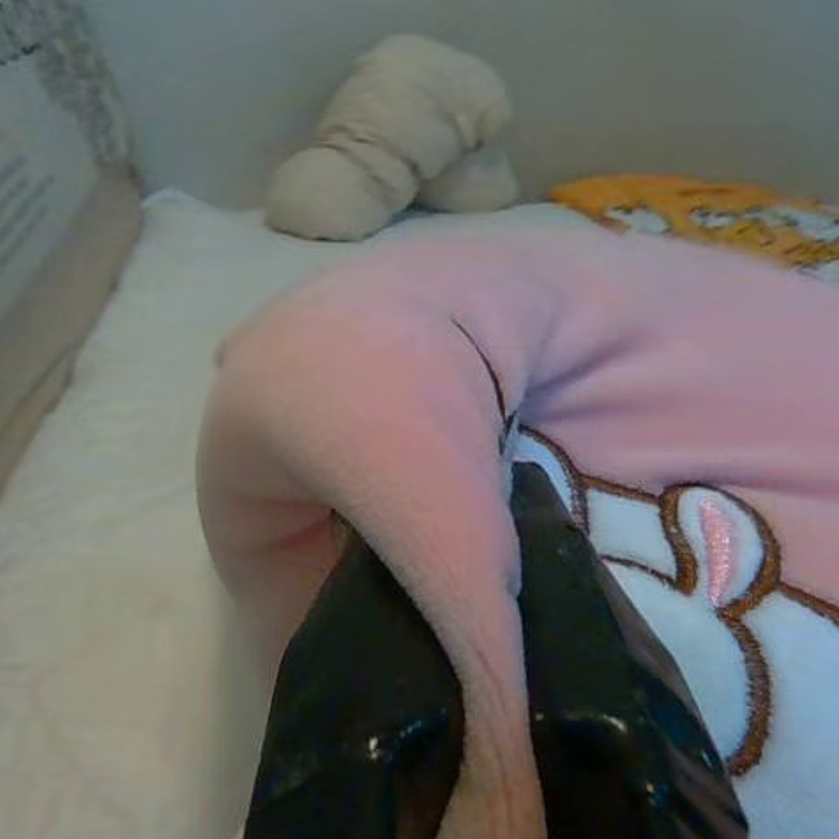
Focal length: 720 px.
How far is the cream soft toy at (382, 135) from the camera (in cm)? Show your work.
True span ≈ 24.1 cm
Opposite edges: (365, 54), (400, 214)
Span in the image = √((400 − 365)² + (214 − 54)²) = 164 px
Depth = focal length × true span / span in the image = 720 × 24.1 / 164 = 105.8 cm
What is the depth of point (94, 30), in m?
1.08
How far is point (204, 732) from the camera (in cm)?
36.9
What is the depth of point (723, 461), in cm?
11.5
